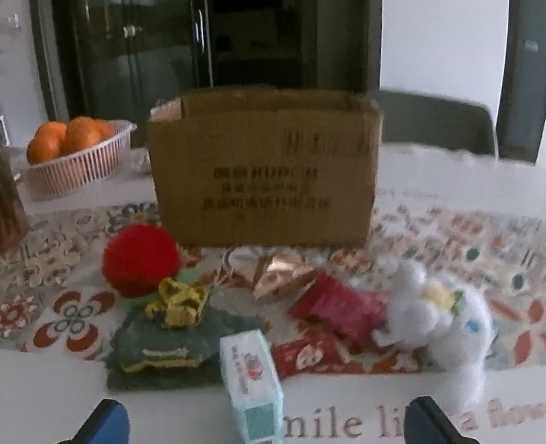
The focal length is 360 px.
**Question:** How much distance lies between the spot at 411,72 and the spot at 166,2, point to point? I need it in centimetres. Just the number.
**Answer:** 111

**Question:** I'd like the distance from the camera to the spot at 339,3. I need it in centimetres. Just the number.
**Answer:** 148

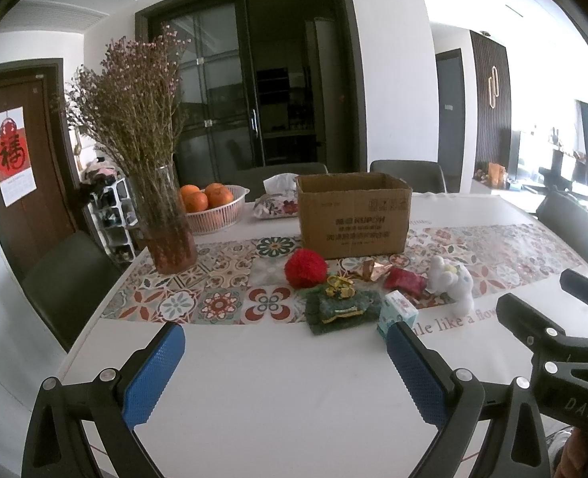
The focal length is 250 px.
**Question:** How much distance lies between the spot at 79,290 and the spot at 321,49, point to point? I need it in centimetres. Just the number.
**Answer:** 202

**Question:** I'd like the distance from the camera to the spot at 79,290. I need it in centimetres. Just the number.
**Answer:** 55

